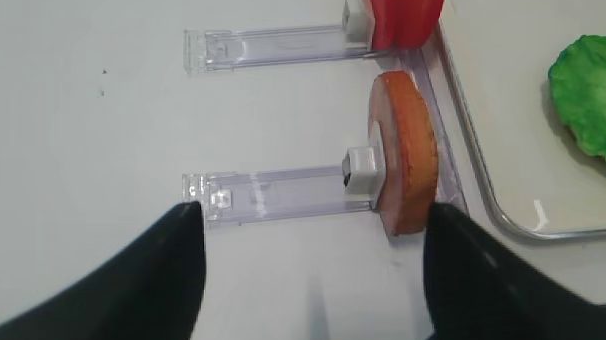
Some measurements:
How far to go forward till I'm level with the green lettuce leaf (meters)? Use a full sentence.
The fingertips would draw even with the green lettuce leaf after a forward move of 0.241 m.
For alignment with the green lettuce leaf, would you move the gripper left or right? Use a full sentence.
For alignment with the green lettuce leaf, the direction of travel is right.
